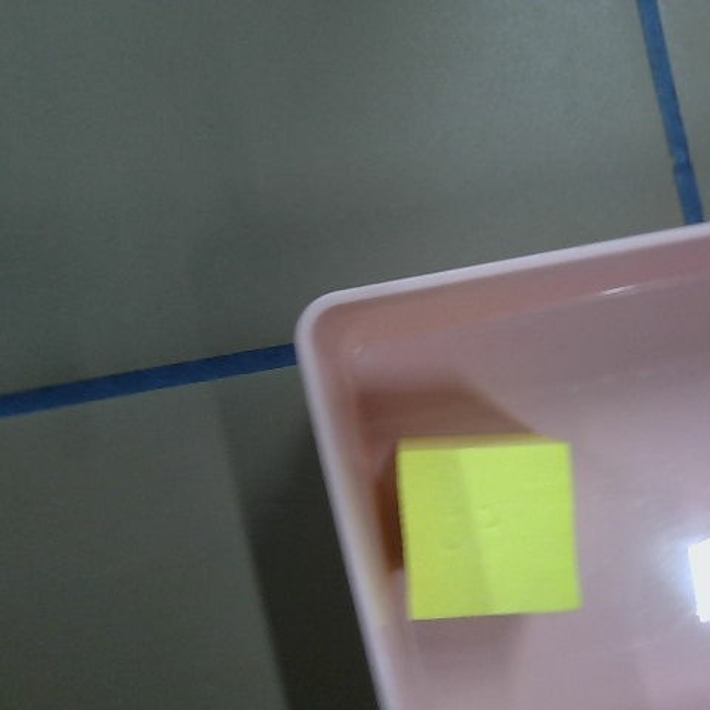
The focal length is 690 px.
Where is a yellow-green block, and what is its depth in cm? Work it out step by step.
Pixel: (487, 502)
Edges: (402, 529), (573, 520)
Apparent span = √((573 − 402)² + (529 − 520)²) = 171 px
Physical span ≈ 6.3 cm
Depth = focal length × physical span ÷ apparent span = 690 × 6.3 ÷ 171 = 25.4 cm
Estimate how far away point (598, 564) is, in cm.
31.3
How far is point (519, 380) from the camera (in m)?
0.314
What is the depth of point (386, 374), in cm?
31.1
